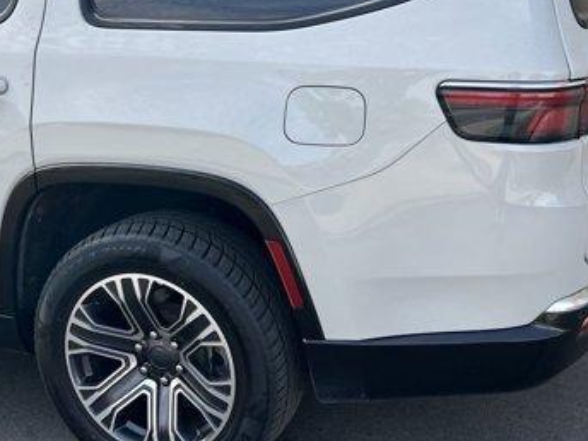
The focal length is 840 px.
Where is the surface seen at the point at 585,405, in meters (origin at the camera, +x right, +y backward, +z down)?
(1.14, -3.28, 0.72)

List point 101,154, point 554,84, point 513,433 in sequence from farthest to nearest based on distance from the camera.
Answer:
1. point 513,433
2. point 101,154
3. point 554,84

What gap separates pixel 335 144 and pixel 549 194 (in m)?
0.58

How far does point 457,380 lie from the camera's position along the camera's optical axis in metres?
2.42

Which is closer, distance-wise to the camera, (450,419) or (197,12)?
(197,12)

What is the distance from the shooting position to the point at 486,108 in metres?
2.15

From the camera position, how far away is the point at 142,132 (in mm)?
2464

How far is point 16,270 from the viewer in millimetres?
2812

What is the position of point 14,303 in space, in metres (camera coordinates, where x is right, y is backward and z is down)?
(-0.92, -2.86, 0.27)

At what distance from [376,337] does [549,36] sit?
0.96m

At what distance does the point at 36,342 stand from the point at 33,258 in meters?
0.27

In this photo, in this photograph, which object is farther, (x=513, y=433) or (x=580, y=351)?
(x=513, y=433)

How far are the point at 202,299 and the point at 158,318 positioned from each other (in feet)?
0.73

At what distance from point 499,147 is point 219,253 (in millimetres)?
882

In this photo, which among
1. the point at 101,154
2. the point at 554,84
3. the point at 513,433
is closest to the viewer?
the point at 554,84

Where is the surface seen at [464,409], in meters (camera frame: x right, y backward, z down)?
(0.66, -3.27, 0.73)

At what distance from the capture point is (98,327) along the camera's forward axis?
108 inches

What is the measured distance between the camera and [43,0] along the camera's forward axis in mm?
2596

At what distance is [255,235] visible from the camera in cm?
262

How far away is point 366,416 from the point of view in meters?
3.24

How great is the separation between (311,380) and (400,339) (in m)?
0.33

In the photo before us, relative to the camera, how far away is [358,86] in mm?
2238

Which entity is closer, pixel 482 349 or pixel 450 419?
pixel 482 349
